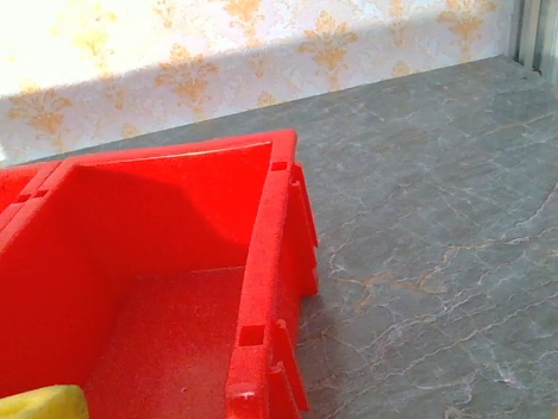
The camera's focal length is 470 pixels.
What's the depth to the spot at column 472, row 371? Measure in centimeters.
18.6 centimeters from the camera.

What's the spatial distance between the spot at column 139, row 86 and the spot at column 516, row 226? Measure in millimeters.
Roughly 369 millimeters in a straight line.

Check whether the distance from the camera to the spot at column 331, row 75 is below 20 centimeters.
no

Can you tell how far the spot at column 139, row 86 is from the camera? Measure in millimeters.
Estimated at 469 millimeters.

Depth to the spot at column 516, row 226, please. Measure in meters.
Looks like 0.250 meters.

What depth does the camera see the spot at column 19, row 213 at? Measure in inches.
Looks like 8.2 inches.

